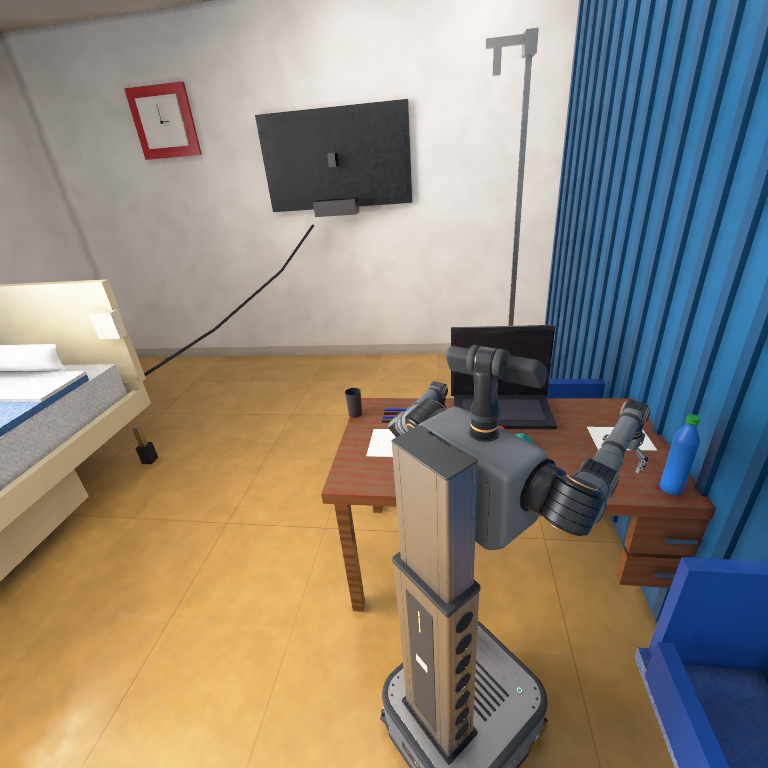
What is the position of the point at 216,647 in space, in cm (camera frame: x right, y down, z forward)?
(-73.8, 116.1, 188.3)

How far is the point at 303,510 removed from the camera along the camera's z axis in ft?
8.48

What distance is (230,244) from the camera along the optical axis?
418.5 centimetres

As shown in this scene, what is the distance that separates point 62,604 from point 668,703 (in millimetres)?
2572

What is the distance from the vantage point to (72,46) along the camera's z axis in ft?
11.68

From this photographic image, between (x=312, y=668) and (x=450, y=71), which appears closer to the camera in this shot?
(x=312, y=668)

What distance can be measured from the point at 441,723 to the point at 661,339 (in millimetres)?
1614

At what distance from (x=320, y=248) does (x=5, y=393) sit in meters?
2.64

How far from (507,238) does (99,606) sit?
3.87m

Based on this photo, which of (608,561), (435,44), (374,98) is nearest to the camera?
(608,561)

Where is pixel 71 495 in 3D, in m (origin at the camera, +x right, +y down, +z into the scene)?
(-1.861, 0.664, 2.544)

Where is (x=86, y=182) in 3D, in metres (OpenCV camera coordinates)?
(-2.843, -1.926, 4.084)

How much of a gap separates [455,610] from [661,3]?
96.19 inches

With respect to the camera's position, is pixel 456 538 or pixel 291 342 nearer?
pixel 456 538

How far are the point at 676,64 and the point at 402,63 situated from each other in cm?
232.7

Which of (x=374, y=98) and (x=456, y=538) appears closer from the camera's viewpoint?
(x=456, y=538)

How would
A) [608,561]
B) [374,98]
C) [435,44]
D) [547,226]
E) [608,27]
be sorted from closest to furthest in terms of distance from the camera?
[608,561], [608,27], [435,44], [374,98], [547,226]

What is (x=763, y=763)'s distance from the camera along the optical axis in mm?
1040

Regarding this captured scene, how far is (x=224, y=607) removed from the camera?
6.733 ft

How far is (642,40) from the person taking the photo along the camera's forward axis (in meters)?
1.90

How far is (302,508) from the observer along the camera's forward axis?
2600 mm

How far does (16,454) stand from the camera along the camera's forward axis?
2.16m

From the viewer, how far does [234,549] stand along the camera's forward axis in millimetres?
2360
